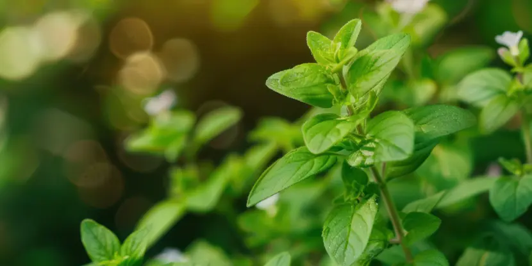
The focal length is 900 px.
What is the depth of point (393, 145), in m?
0.213
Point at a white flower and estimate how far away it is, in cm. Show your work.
Location: (160, 102)
Opposite edges: (144, 110), (175, 95)
Span in pixels = sqrt((175 - 144)**2 + (110 - 95)**2) = 34 px
Actual span ~ 1.4 cm
Depth = focal length * actual span / span in pixels = 900 * 1.4 / 34 = 37.1 cm
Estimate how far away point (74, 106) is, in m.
0.539
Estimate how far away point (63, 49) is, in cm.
54.4
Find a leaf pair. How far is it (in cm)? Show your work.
Location: (334, 62)
Opposite edges: (271, 89), (408, 44)
Span in pixels = sqrt((408 - 271)**2 + (89 - 44)**2) = 144 px
Actual span ~ 3.7 cm
Depth = focal length * actual span / span in pixels = 900 * 3.7 / 144 = 23.1 cm
